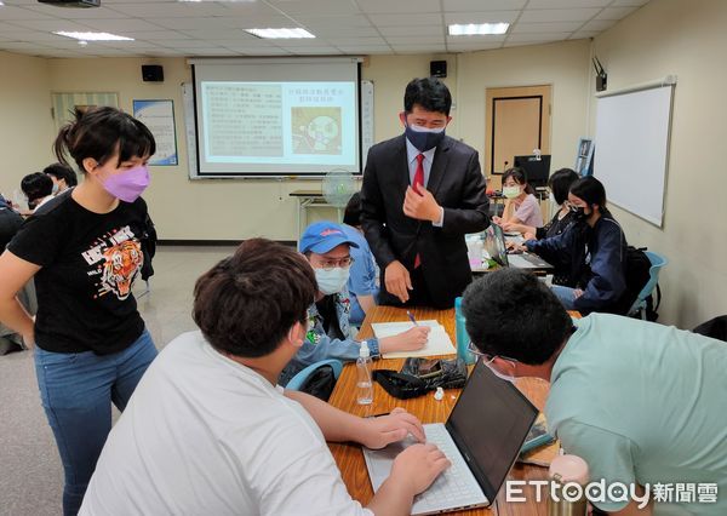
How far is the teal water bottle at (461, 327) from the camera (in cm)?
171.6
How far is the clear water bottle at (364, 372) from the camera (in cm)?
165.9
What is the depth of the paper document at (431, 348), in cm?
193.8
